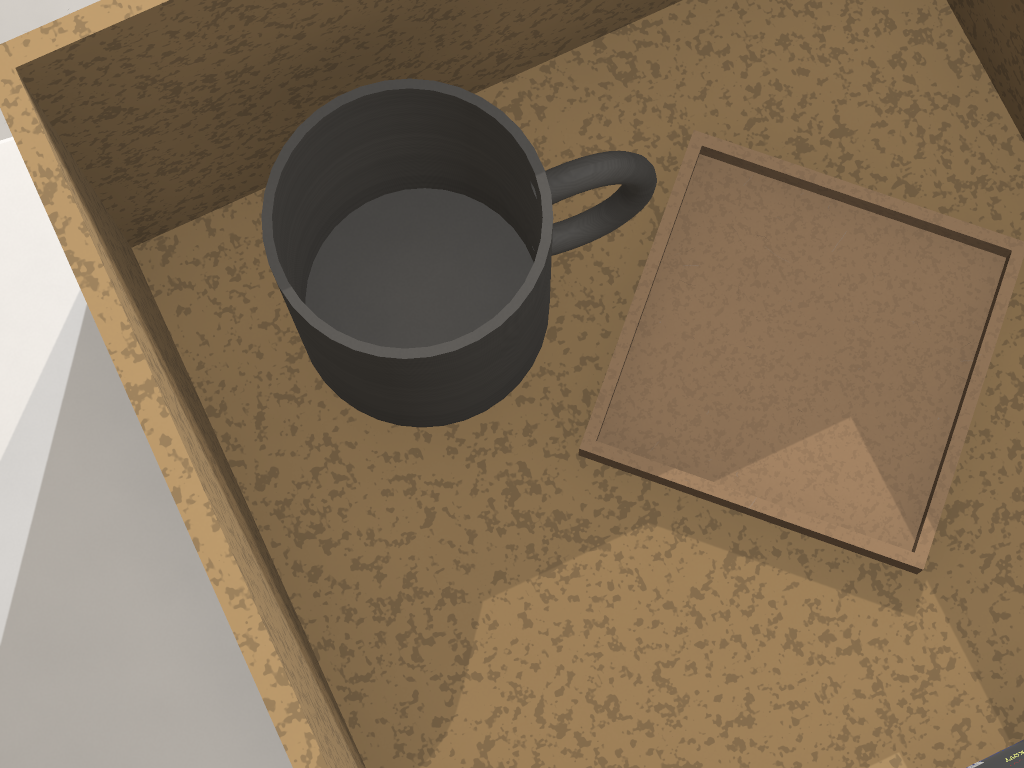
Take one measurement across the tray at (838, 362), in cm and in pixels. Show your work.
Physical size ~ 11.5 cm
Edge pixels: (635, 293), (974, 409)
Apparent size = sqrt((974 - 635)**2 + (409 - 293)**2) = 358 px
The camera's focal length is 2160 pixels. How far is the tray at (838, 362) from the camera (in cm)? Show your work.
Distance from the camera = focal length * physical size / apparent size = 2160 * 11.5 / 358 = 69.4 cm
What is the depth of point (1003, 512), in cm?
69.6
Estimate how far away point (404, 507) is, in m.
0.697
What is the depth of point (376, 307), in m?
0.708
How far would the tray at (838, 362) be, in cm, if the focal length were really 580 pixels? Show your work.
Distance from the camera = focal length * physical size / apparent size = 580 * 11.5 / 358 = 18.6 cm
